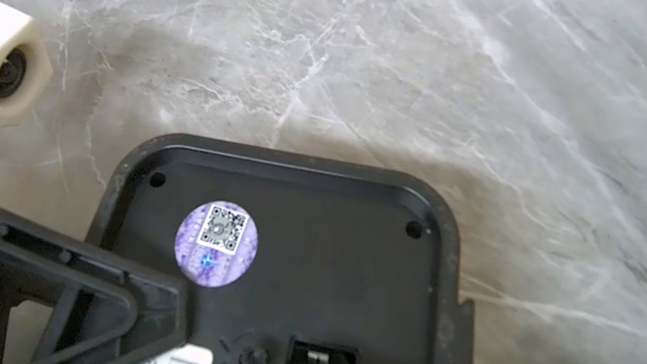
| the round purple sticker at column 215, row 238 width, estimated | 2.4cm. |
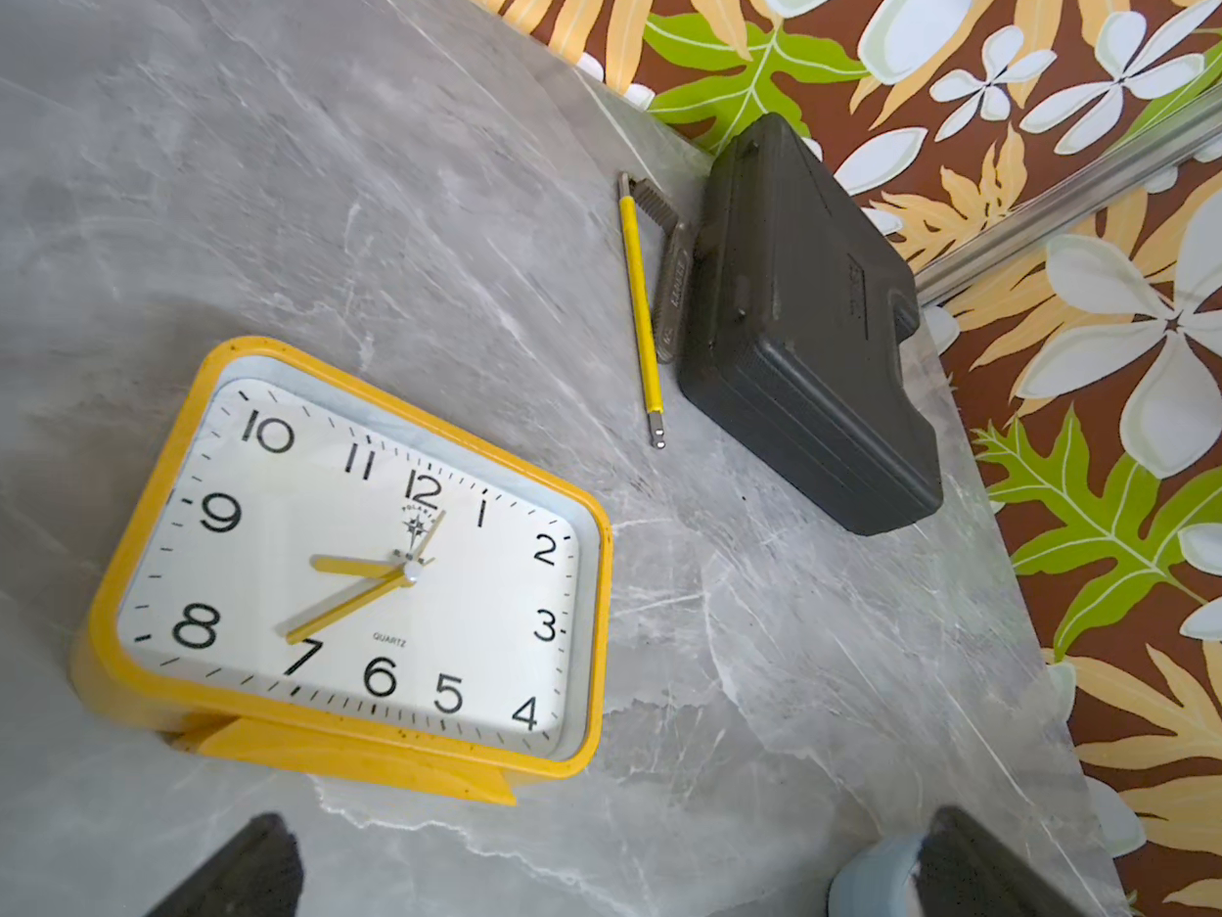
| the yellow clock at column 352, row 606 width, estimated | 14.5cm. |
